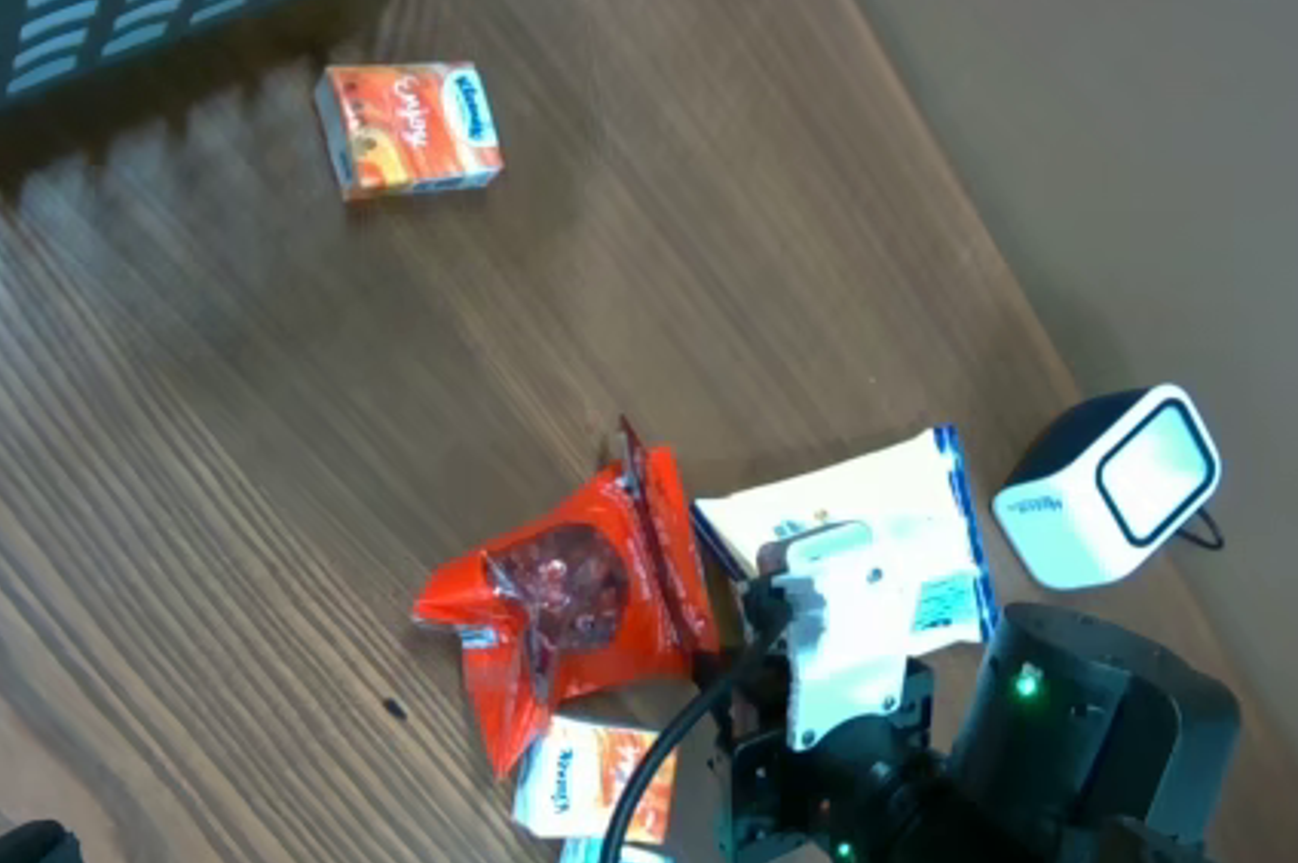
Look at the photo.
- the small orange box @ (405, 111) aperture needed: 7.5 centimeters
- the red snack bag @ (573, 598) distance from the small orange box @ (405, 111): 22.7 centimeters
- the red snack bag camera depth: 43.6 centimeters
